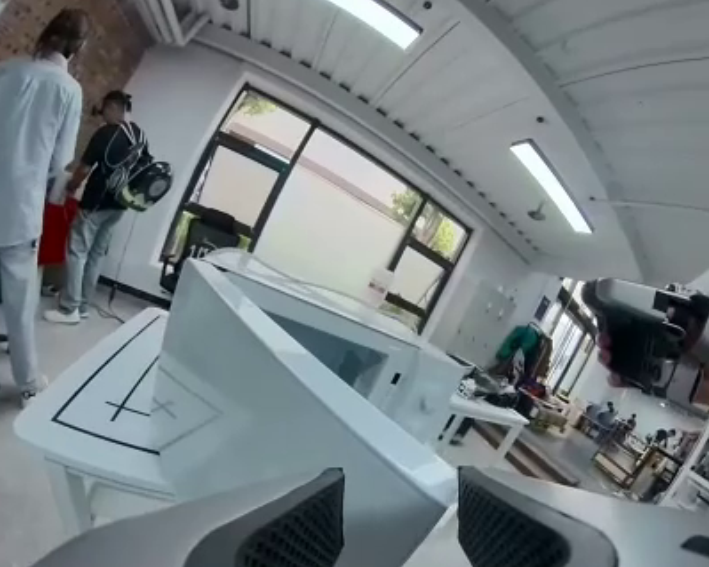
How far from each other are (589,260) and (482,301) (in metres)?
1.83

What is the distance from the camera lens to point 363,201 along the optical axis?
3609 millimetres

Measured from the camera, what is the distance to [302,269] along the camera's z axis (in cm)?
355.6

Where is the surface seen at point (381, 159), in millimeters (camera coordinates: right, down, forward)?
(311, -1655, 3492)

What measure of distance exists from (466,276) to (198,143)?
3.85m

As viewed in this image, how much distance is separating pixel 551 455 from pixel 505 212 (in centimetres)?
351.2

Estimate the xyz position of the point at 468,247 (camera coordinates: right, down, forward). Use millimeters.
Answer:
(1734, -599, 3948)

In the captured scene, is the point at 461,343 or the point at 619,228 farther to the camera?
the point at 461,343

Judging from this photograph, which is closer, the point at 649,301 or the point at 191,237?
the point at 649,301

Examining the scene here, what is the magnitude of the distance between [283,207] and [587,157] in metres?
3.17

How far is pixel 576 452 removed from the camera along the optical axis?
8.991 ft

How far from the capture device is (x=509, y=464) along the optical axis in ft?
7.57

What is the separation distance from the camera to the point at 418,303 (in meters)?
4.10

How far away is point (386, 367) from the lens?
43.8 cm

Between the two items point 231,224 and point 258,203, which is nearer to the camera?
point 231,224

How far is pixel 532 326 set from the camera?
13.282ft

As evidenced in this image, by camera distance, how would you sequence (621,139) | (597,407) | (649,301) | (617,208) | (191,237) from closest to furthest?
1. (649,301)
2. (621,139)
3. (617,208)
4. (191,237)
5. (597,407)

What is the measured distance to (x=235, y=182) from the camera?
319.0cm

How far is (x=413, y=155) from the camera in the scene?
323.5 cm

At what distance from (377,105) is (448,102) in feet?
3.08

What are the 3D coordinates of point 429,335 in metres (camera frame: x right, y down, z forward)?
(1.144, 0.783, 3.961)

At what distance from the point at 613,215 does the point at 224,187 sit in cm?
418.8

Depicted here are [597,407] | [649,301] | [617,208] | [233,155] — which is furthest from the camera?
[597,407]
